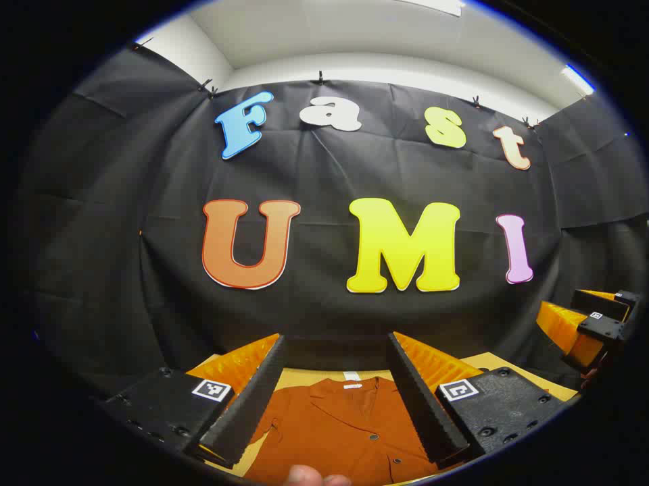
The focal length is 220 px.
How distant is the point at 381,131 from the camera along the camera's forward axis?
0.511 m

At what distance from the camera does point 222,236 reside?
548 millimetres

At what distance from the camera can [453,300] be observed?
50.8 centimetres

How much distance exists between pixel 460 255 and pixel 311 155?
1.652 ft

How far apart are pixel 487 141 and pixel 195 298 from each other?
1.122 meters

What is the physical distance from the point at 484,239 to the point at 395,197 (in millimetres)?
308

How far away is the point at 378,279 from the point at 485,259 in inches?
12.99

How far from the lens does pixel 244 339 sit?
1.848 ft

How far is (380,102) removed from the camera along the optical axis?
510 mm

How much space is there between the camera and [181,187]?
0.565m

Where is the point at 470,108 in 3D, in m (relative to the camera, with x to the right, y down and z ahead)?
(0.520, -0.573, 0.504)

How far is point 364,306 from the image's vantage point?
0.539m

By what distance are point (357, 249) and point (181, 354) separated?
77.0 cm

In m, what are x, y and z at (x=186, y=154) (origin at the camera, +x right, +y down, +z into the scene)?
(-0.471, -0.335, 0.564)

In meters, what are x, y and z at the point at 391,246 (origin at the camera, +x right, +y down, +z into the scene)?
(0.166, 0.010, 0.515)

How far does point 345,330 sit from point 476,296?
0.393 meters

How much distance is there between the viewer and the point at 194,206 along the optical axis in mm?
562

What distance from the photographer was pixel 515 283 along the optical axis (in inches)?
18.12
